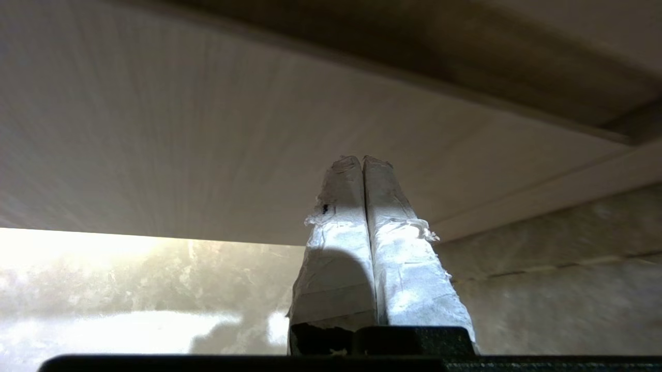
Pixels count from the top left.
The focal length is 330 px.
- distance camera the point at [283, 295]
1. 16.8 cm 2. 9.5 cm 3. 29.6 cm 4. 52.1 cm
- 4
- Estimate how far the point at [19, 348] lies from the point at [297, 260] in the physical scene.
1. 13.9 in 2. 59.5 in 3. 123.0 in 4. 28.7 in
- 1
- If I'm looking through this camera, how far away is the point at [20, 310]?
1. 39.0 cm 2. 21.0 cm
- 1
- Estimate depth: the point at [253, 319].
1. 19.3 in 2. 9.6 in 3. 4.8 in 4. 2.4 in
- 1
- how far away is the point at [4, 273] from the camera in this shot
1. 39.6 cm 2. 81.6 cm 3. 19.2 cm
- 1
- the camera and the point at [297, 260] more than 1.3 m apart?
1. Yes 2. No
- 2
